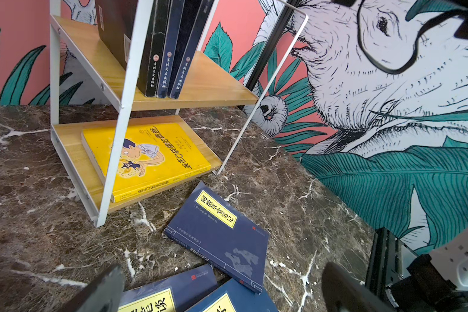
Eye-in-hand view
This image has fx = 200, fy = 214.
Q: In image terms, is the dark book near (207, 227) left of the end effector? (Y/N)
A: Y
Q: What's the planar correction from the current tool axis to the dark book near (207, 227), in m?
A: left by 0.021 meters, down by 0.194 meters
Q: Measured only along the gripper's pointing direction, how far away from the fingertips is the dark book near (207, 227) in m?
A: 0.227 meters
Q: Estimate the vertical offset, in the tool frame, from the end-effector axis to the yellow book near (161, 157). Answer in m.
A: down by 0.095 meters
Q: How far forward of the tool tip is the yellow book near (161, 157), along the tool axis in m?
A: 0.303 meters
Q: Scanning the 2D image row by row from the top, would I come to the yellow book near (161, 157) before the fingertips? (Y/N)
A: Y
